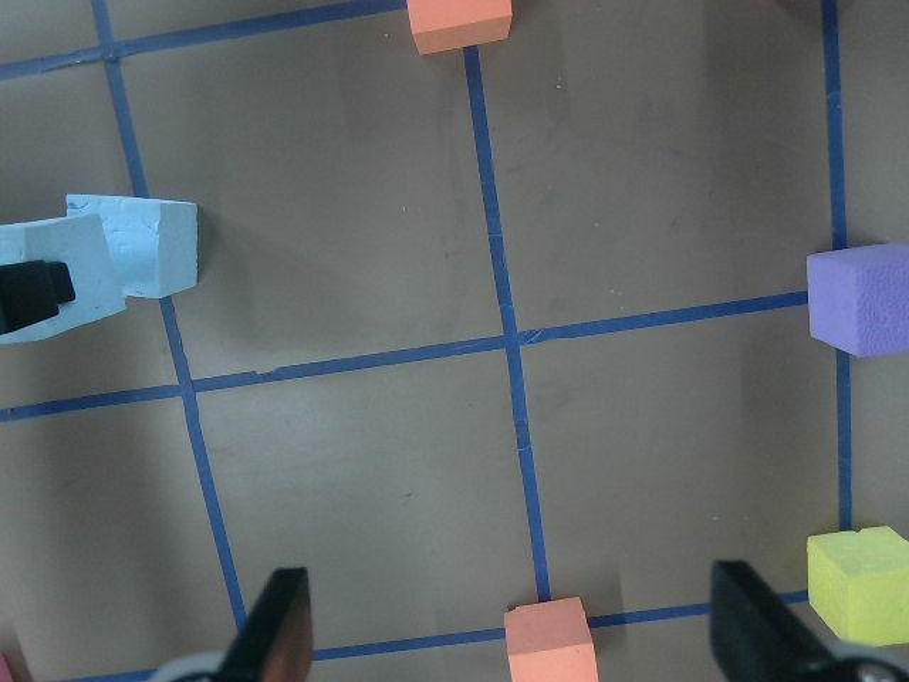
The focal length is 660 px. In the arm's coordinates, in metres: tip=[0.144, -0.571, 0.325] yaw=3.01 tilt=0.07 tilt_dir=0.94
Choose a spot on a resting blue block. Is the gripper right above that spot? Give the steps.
Resting blue block: at (149, 233)
Spot straight below the gripper: (489, 352)
Offset right in the image ~ -0.211 m
Offset up in the image ~ 0.090 m
Image right, in the arm's axes = (cos(yaw), sin(yaw)) = (cos(3.01), sin(3.01)) = (-0.991, 0.131)
Image up, in the arm's axes = (-sin(yaw), cos(yaw)) = (-0.131, -0.991)
Move = offset right * image right + offset up * image up = -0.211 * (-0.991, 0.131) + 0.090 * (-0.131, -0.991) = (0.197, -0.117) m
Goal = tip + move = (0.144, -0.571) + (0.197, -0.117) = (0.341, -0.688) m
Length of the move = sqrt(0.197**2 + (-0.117)**2) = 0.229 m
Lined up (within 0.02 m)? 0.229 >= 0.02, so no
